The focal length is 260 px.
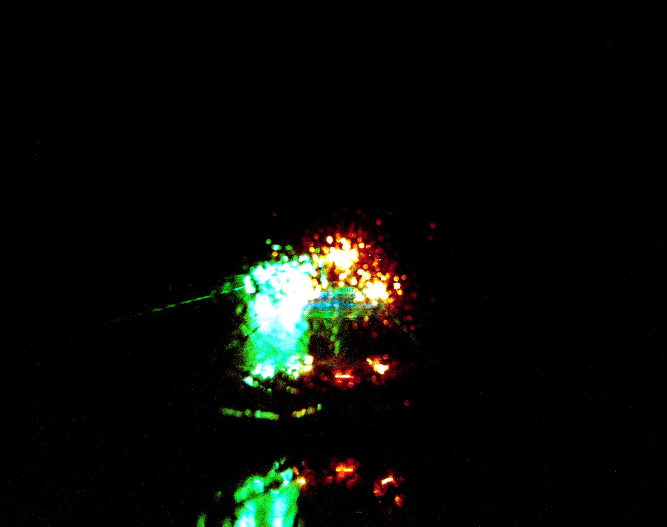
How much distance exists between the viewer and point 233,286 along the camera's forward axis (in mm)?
14804

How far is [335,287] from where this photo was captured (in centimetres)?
537

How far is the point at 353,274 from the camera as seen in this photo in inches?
211

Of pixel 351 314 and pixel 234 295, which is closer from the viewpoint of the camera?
pixel 351 314

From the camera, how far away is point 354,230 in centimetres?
543

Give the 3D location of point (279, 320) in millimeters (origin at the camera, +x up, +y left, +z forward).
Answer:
(-1494, 1433, 7080)

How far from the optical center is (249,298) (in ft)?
36.2

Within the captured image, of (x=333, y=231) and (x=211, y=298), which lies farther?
(x=211, y=298)

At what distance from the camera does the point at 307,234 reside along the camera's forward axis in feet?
18.2

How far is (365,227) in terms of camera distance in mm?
5322

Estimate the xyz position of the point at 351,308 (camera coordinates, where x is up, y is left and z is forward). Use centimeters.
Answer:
(-90, -36, 533)

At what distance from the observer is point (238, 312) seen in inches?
320

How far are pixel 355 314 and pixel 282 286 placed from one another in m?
10.4

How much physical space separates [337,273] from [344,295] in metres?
0.46

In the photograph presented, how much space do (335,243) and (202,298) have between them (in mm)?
8011

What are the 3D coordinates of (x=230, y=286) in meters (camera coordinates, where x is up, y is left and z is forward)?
(-1.26, 5.74, 14.66)

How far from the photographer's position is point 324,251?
5443mm

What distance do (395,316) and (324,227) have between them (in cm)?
348

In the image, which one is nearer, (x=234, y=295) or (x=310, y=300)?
(x=310, y=300)

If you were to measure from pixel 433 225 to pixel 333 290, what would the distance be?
22045 mm

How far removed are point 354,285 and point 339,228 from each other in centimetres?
121
